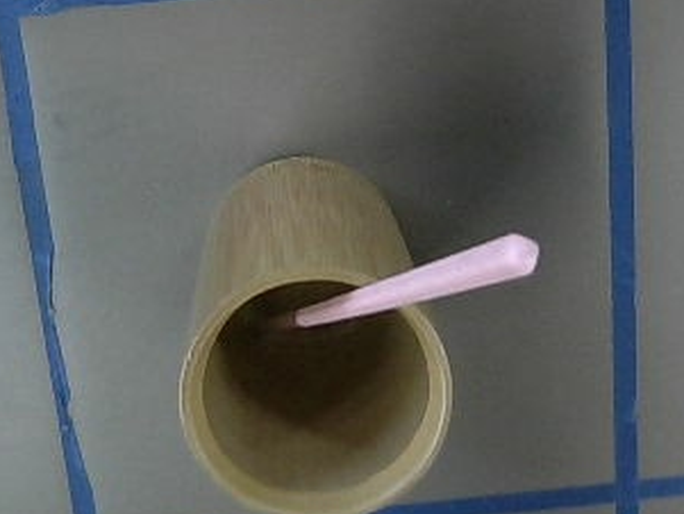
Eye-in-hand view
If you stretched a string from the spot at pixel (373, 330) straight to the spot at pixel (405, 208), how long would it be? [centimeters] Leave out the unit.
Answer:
5.4
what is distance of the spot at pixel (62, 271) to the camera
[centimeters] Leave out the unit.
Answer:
43.5
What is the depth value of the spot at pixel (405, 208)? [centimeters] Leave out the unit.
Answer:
43.5
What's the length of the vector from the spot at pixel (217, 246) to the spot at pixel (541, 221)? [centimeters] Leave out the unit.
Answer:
14.1
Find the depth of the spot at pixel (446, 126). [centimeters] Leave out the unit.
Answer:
42.4
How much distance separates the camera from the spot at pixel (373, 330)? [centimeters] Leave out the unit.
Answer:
41.6
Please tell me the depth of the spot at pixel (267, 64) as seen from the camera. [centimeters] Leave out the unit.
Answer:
41.0
